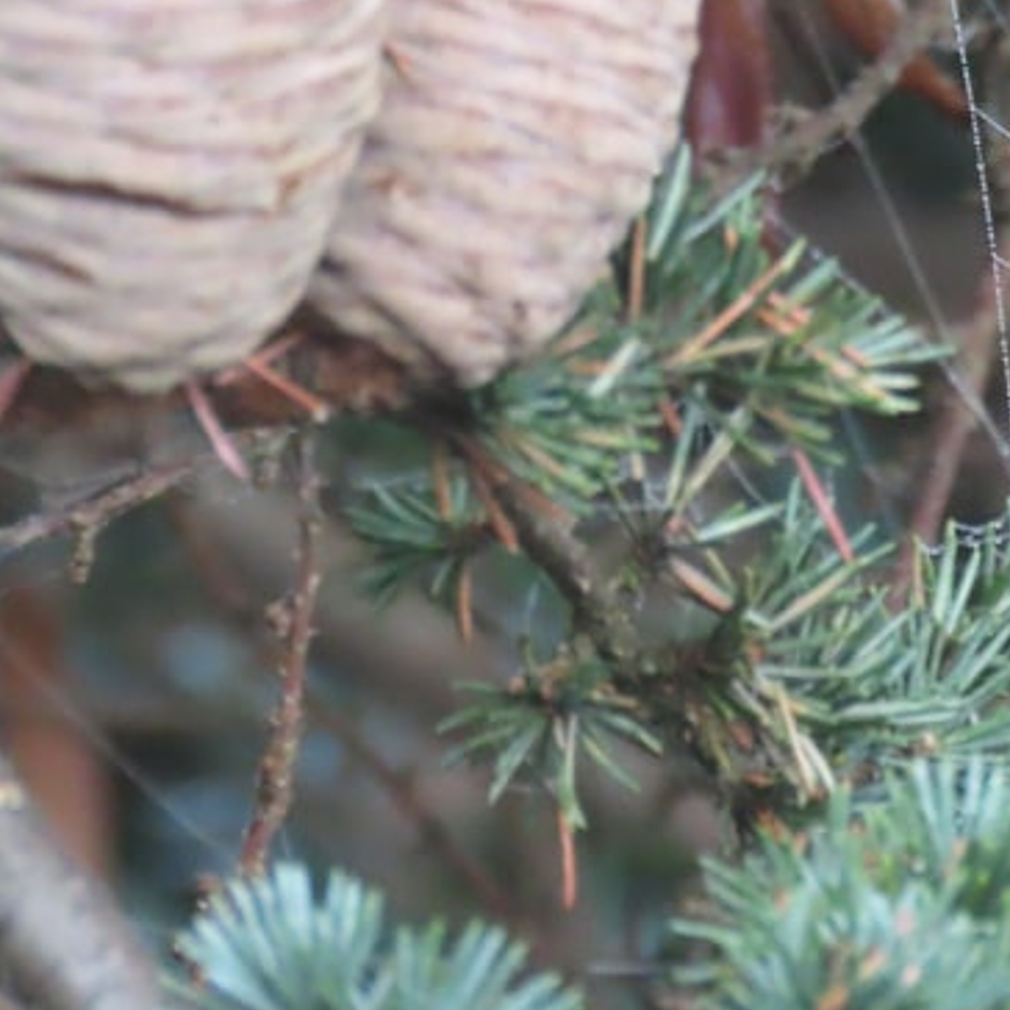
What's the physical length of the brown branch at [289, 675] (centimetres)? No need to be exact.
5 centimetres.
